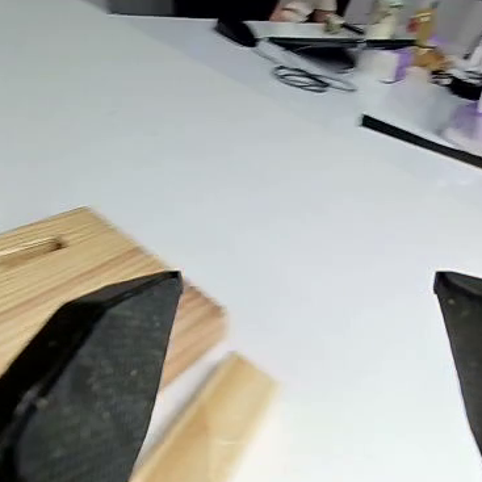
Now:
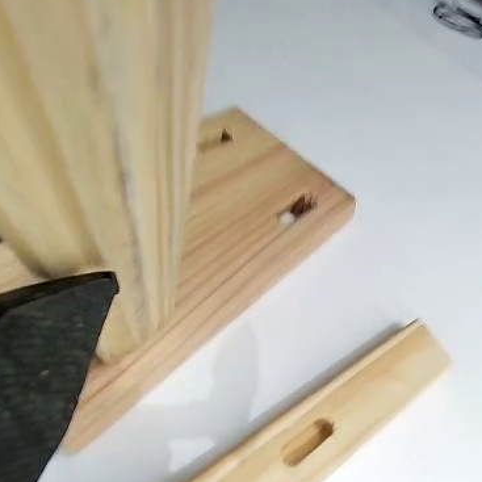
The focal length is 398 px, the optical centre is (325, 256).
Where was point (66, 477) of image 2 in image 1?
out of view
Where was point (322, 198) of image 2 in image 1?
hidden
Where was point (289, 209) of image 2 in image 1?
hidden
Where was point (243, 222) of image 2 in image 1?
hidden
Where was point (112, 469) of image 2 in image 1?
out of view
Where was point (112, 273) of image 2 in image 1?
on the gripper
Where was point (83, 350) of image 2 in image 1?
on the gripper
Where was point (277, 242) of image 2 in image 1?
hidden
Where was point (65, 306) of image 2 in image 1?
on the gripper
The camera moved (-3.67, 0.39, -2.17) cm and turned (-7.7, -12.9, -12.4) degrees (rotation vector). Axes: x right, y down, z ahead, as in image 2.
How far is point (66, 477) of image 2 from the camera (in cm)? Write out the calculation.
In image 1: out of view, so can't triangulate
Depth by eye: about 16.7 cm
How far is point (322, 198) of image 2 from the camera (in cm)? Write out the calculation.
In image 1: hidden, so can't triangulate
Depth by eye: about 26.7 cm
